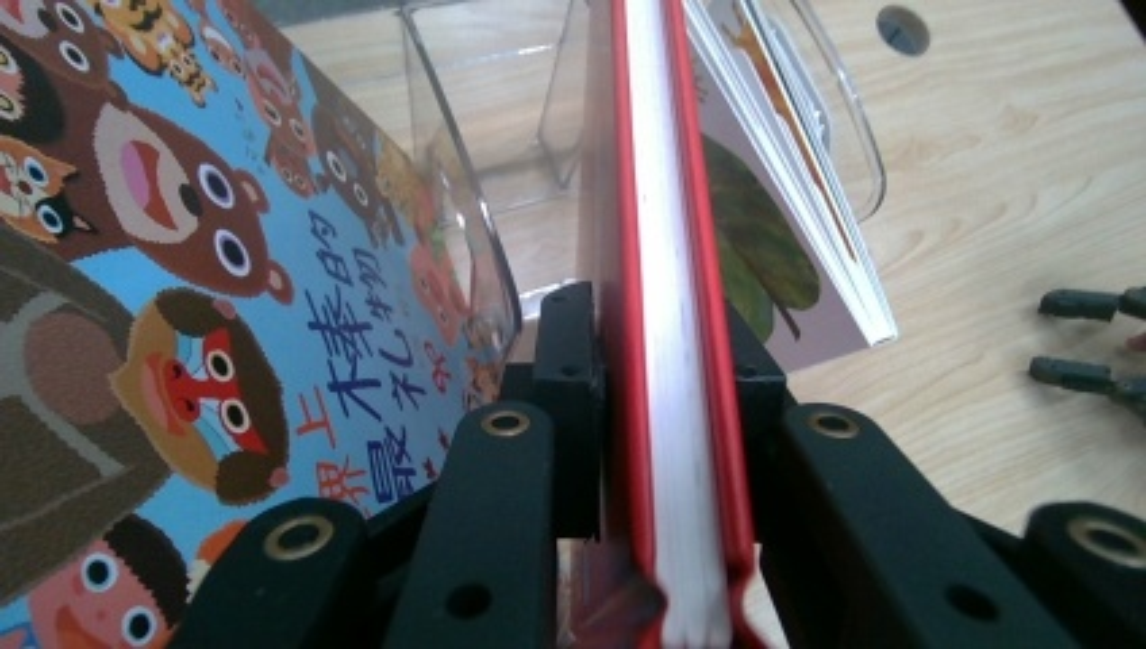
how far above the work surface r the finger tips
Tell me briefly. The tips are 225 mm up.
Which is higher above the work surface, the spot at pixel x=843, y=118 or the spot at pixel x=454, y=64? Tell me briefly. The spot at pixel x=843, y=118 is higher.
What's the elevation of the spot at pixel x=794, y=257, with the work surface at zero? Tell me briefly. Its height is 120 mm.
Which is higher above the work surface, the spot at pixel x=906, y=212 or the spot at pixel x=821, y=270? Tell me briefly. The spot at pixel x=821, y=270 is higher.
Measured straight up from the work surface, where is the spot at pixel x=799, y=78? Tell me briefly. It's 135 mm up.
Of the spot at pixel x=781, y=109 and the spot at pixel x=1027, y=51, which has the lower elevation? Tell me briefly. It's the spot at pixel x=1027, y=51.
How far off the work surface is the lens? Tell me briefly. The camera is at 329 mm.
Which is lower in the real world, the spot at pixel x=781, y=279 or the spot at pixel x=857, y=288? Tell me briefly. The spot at pixel x=781, y=279 is lower.
